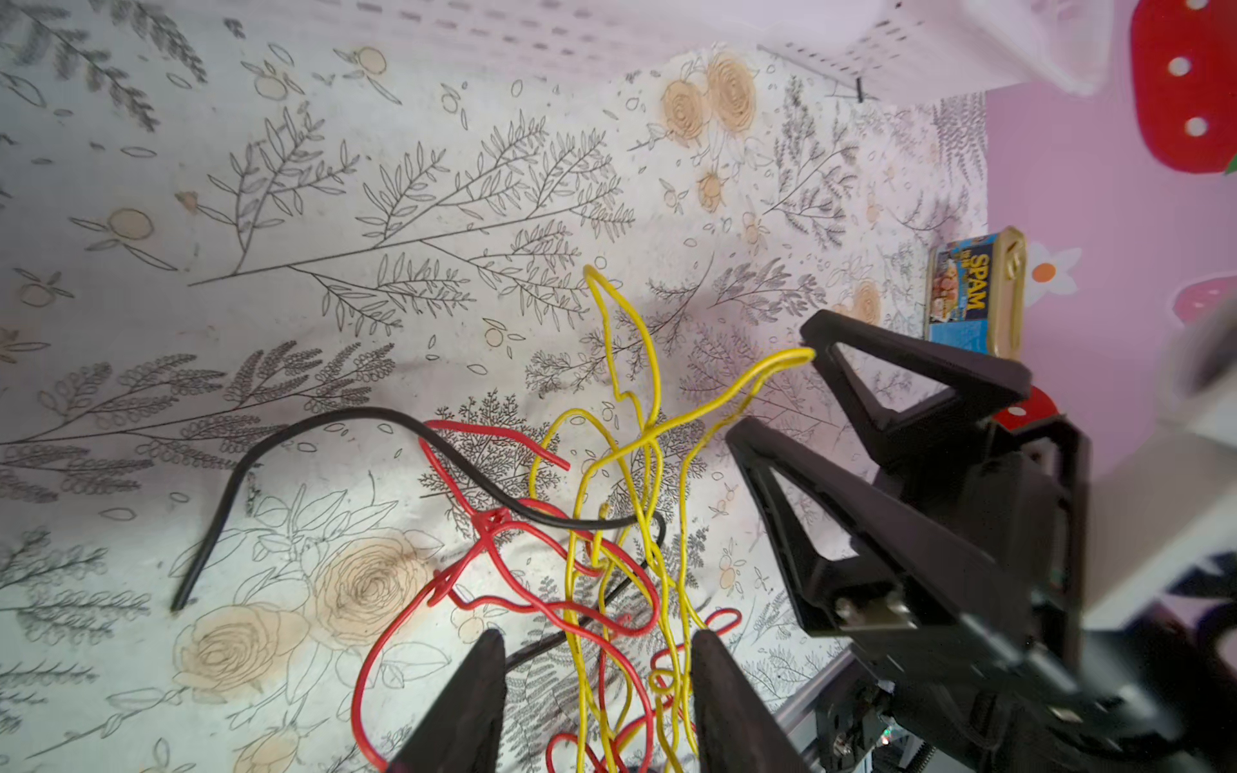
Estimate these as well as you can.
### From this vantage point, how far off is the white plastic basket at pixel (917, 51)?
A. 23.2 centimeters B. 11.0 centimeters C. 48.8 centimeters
A

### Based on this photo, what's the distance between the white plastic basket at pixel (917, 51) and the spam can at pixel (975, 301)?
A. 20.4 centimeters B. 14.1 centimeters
A

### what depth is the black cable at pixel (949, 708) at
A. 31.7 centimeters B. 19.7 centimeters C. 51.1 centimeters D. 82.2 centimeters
A

